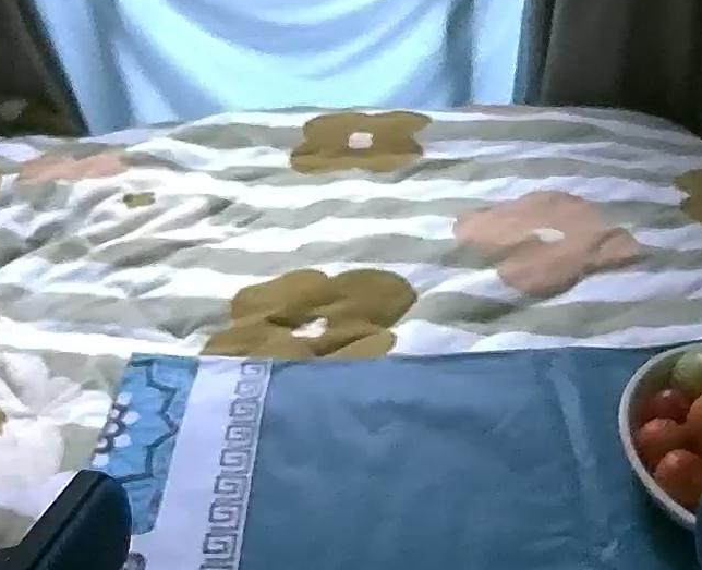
By my estimate, the point at (460, 312) is 90 centimetres from the camera.
The estimated depth of the point at (569, 385) from the camera is 51 centimetres.
Straight-line distance, the point at (460, 312) to the point at (154, 489): 54 centimetres.
The range from the camera to the point at (154, 489) is 45 centimetres.
From the viewpoint of this photo, the point at (113, 192) is 119 centimetres away.
The photo places the point at (147, 28) at a depth of 161 centimetres.
The camera sees the point at (617, 315) at a depth of 88 centimetres.
The distance from the camera to the point at (454, 31) is 164 centimetres.
